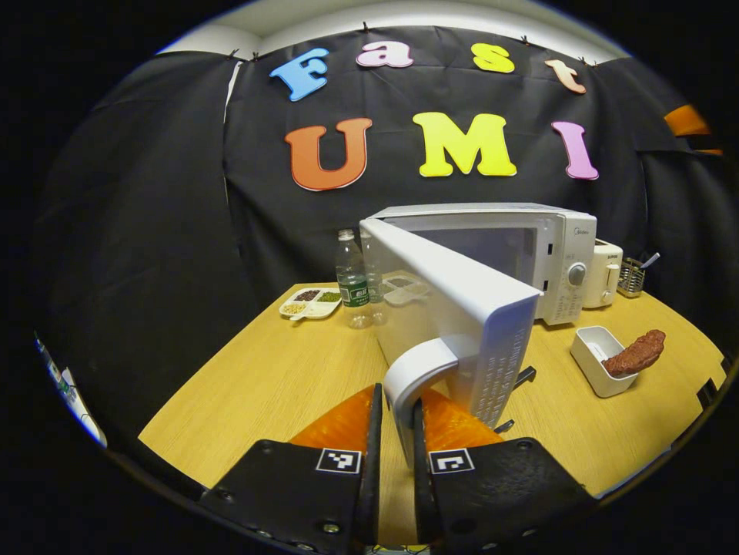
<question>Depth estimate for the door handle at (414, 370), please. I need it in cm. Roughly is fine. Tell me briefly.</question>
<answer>The estimated depth of the door handle at (414, 370) from the camera is 11 centimeters.</answer>
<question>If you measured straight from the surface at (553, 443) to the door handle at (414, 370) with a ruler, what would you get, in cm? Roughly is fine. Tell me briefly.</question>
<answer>The surface at (553, 443) and the door handle at (414, 370) sit about 24 centimeters from each other.</answer>
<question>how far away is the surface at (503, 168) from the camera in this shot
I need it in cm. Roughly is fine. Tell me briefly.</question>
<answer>The surface at (503, 168) has a depth from the camera of 67 centimeters.</answer>
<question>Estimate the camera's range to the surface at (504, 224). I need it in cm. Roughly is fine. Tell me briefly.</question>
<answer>The surface at (504, 224) has a depth from the camera of 33 centimeters.</answer>
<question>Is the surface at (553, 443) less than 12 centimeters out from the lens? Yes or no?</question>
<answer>no</answer>
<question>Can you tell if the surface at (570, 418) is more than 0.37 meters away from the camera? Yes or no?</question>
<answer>no</answer>
